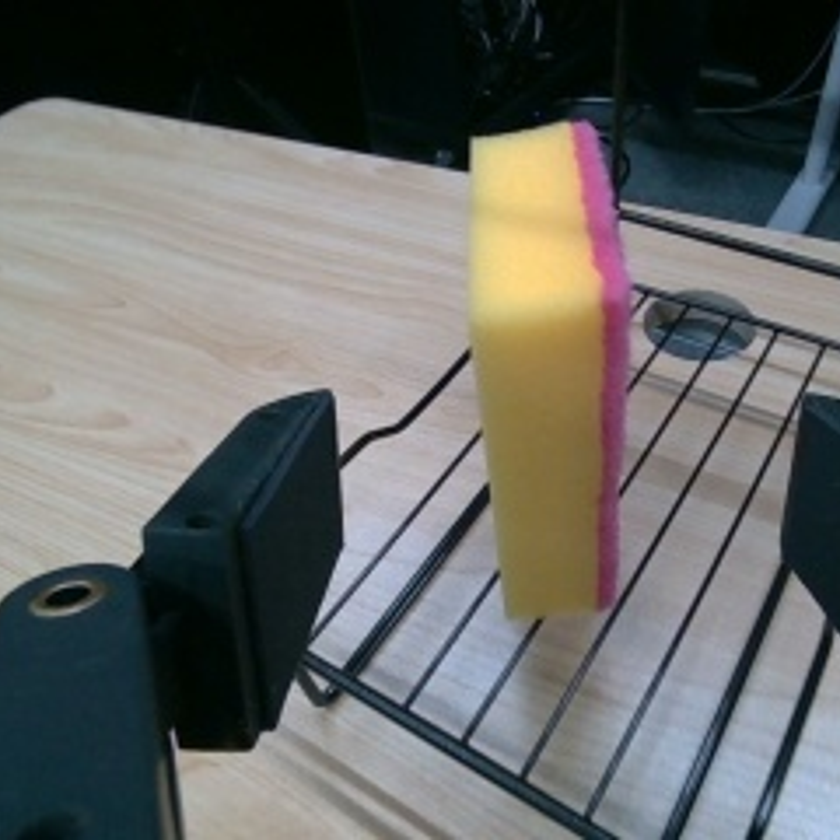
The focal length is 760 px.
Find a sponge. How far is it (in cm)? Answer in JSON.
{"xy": [547, 288], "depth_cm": 13.7}
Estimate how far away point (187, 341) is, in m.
0.368
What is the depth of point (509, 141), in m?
0.180
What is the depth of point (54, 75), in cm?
108.8
